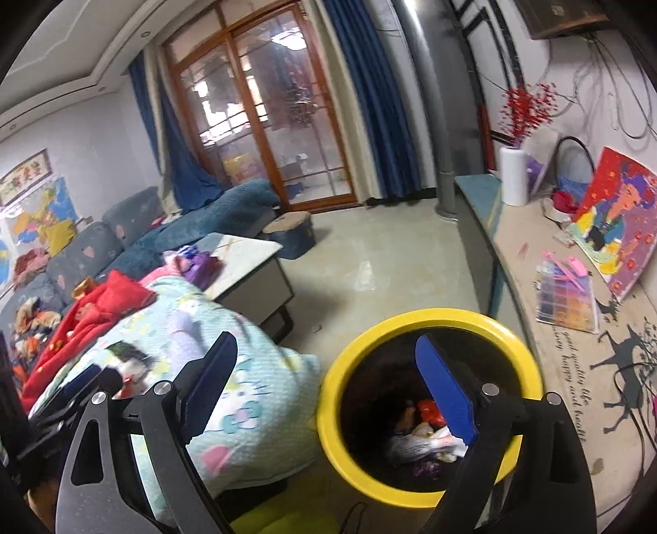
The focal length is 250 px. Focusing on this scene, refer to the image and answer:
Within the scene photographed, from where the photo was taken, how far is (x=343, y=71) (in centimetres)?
140.5

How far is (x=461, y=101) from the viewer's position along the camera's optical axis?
1.13m

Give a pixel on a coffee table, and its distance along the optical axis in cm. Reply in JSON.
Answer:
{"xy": [246, 263], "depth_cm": 89.7}

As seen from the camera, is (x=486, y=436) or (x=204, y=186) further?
(x=204, y=186)

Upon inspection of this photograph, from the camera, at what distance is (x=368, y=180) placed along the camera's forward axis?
75.77 inches

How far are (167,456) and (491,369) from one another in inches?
14.74

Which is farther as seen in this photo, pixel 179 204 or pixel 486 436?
pixel 179 204

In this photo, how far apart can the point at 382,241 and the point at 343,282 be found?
17.27 inches

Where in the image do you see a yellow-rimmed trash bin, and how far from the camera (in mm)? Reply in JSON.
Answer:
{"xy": [427, 324], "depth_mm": 339}

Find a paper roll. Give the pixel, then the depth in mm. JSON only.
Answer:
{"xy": [513, 175], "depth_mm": 608}

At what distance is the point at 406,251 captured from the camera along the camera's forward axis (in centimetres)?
141.3

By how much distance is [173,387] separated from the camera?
67mm

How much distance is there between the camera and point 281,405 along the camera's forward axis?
0.784 ft

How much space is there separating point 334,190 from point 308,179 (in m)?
0.29

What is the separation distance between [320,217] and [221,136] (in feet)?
4.83

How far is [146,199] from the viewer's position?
244.0cm

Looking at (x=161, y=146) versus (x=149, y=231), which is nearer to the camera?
(x=161, y=146)

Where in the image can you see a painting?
[616,229]

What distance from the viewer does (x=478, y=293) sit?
31.23 inches

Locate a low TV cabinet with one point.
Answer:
[554,369]

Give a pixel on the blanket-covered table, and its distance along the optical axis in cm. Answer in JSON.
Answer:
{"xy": [255, 382], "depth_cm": 26.1}

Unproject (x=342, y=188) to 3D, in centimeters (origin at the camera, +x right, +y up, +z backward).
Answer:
(15.1, 78.5, -235.1)

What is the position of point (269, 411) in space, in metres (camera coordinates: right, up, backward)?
(-0.060, -0.149, -0.230)
